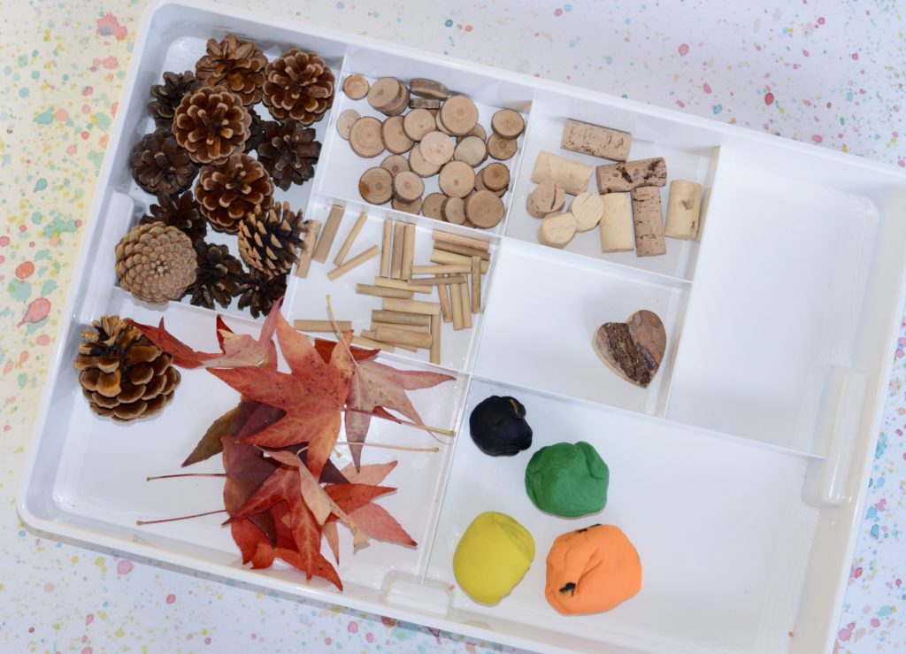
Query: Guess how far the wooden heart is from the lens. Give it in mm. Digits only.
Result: 663
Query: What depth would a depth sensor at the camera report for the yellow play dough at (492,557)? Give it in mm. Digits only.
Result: 634
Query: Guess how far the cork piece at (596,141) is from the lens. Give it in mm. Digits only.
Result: 671
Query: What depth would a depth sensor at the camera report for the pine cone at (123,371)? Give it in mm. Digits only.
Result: 627
